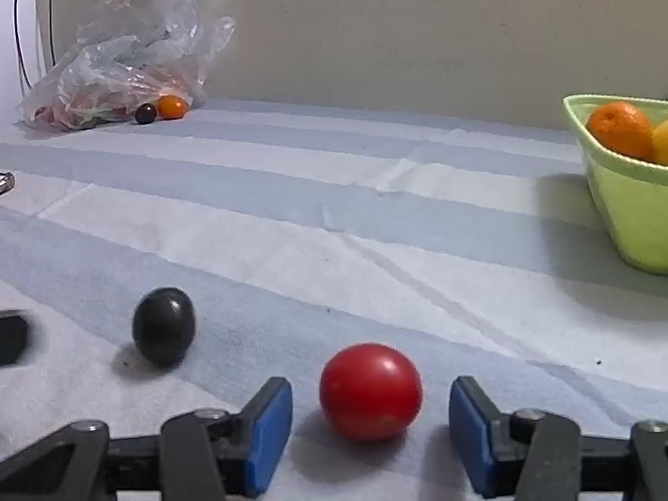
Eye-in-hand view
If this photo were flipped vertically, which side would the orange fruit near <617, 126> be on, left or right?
right
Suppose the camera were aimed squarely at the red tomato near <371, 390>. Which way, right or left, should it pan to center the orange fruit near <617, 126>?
right
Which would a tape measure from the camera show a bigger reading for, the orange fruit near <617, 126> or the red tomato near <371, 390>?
the orange fruit
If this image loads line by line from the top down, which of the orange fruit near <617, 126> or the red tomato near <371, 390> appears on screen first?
the orange fruit
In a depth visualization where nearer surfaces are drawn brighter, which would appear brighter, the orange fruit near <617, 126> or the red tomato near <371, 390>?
the red tomato
